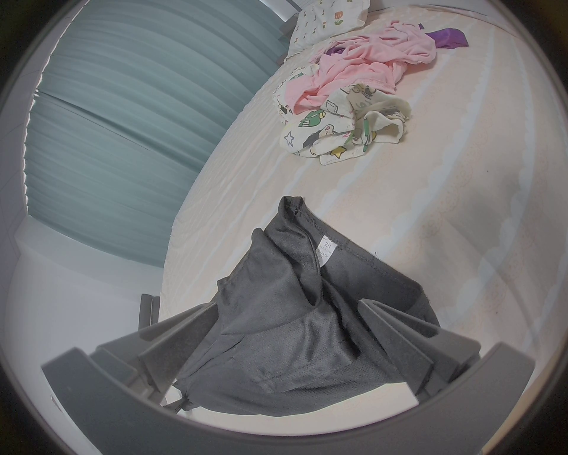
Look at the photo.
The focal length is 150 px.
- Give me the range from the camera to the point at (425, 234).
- 10 cm or so.
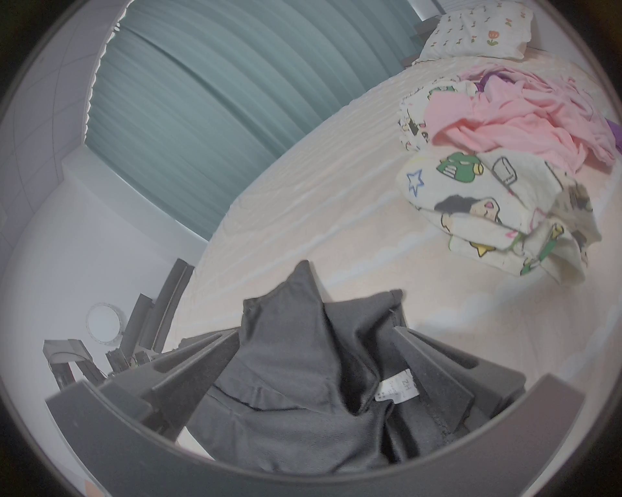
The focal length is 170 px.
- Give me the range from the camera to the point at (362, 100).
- 63 cm or so.
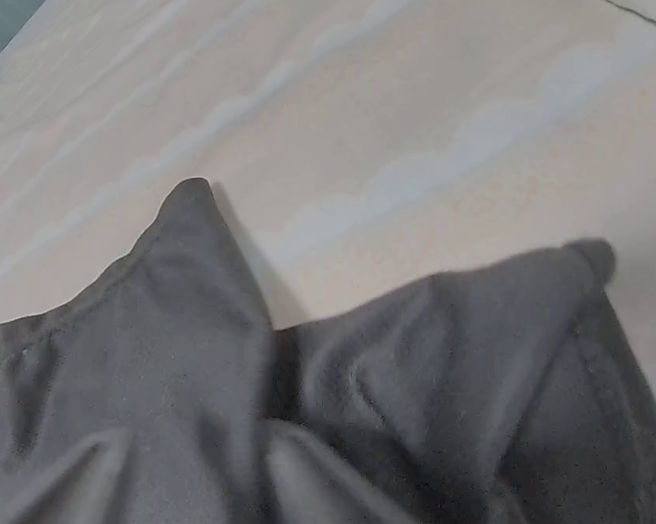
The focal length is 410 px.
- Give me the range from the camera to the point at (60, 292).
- 18 cm or so.
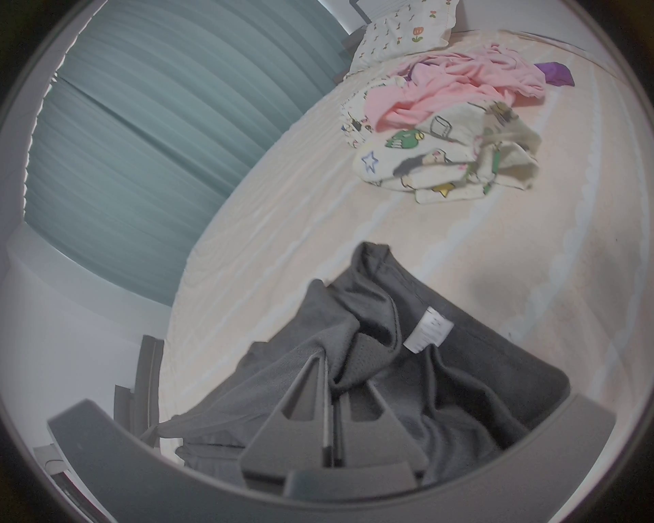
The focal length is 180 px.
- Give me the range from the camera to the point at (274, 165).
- 58 cm or so.
